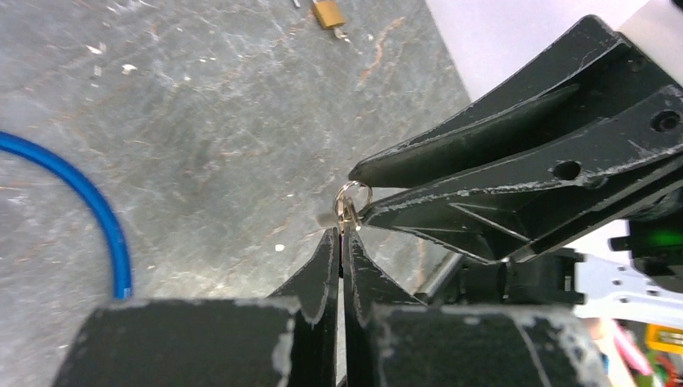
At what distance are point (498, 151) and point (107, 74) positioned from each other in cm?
29.8

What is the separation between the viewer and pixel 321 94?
412mm

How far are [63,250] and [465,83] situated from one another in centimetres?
60.9

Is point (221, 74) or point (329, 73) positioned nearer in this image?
point (221, 74)

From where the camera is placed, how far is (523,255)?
17.7 centimetres

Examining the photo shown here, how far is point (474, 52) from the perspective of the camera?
0.620 meters

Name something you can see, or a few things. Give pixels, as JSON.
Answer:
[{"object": "padlock", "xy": [326, 14]}, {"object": "thin silver key ring", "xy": [353, 193]}]

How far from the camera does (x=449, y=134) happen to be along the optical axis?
0.151m

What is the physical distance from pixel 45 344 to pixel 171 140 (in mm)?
168

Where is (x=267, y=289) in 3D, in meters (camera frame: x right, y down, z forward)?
(-0.074, 0.088, 0.326)

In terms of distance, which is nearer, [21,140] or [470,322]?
[470,322]

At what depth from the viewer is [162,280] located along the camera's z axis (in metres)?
0.273

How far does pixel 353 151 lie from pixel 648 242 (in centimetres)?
28.8

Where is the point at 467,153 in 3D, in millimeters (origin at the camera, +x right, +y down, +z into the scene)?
(54, -19, 158)

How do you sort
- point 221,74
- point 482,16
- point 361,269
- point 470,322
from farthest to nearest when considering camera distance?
point 482,16, point 221,74, point 361,269, point 470,322

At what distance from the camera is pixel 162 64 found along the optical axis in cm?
30.5

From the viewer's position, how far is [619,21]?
0.488 meters

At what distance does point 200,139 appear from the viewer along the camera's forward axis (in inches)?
12.33
